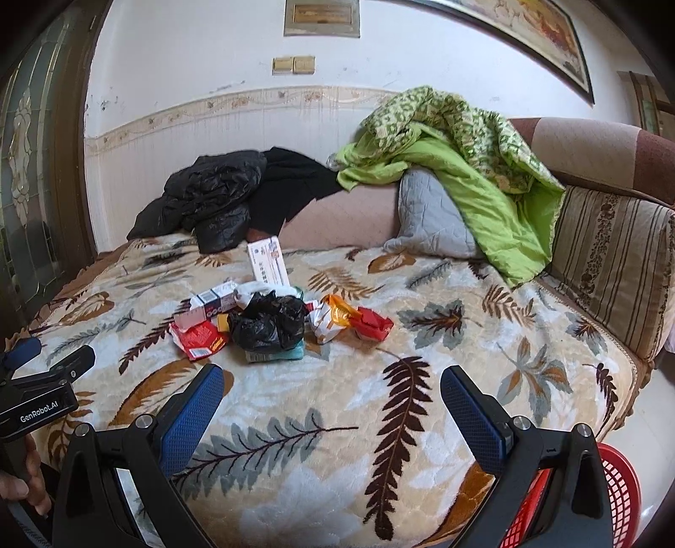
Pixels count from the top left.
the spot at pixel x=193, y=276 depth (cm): 54
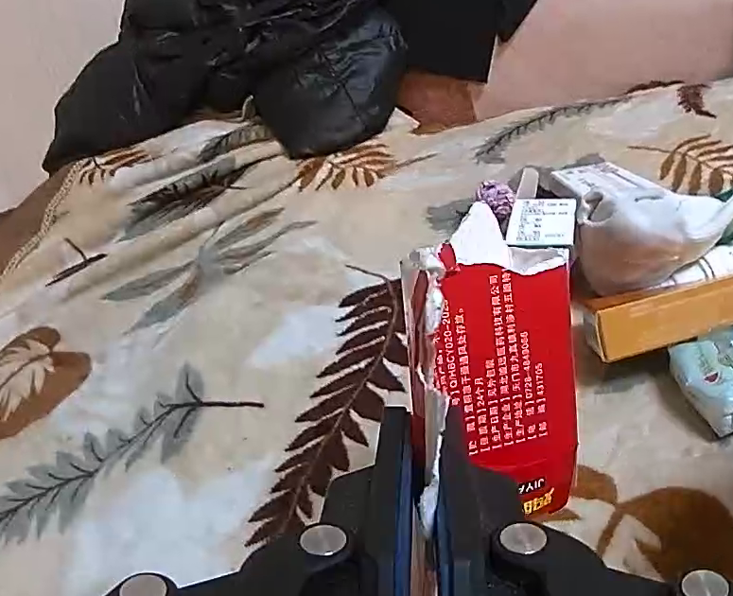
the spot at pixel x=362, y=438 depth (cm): 27
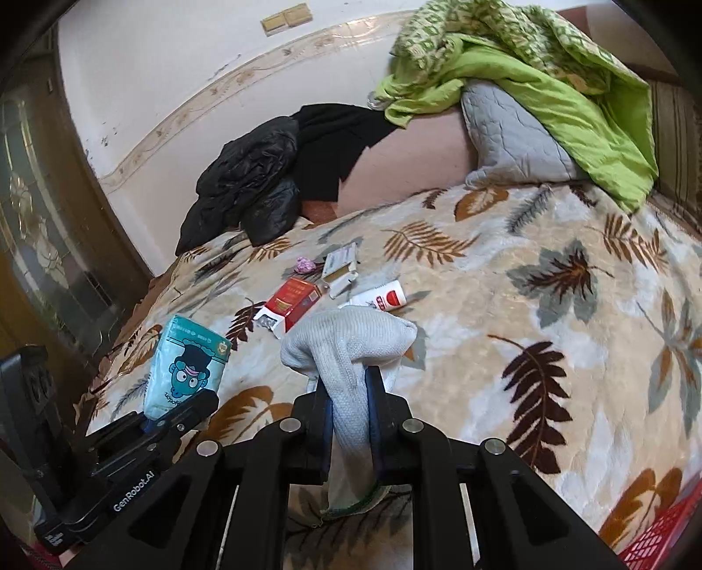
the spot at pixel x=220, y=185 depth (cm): 65
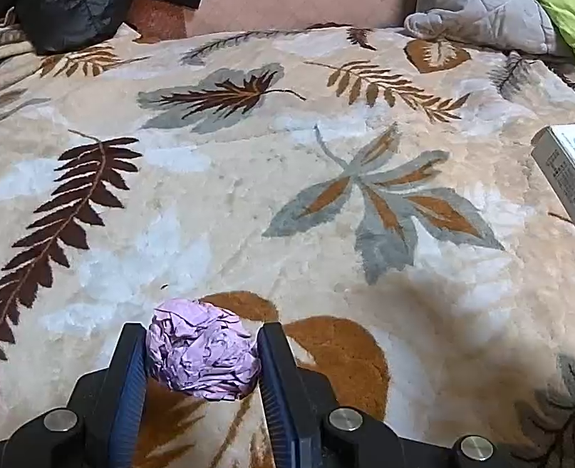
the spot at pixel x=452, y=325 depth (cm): 21
